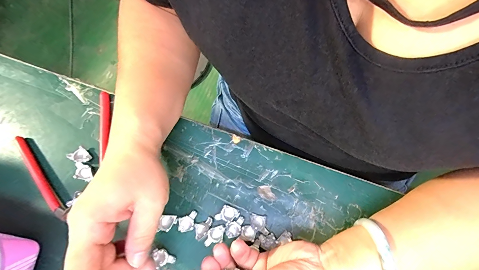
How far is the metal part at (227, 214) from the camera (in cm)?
26.1
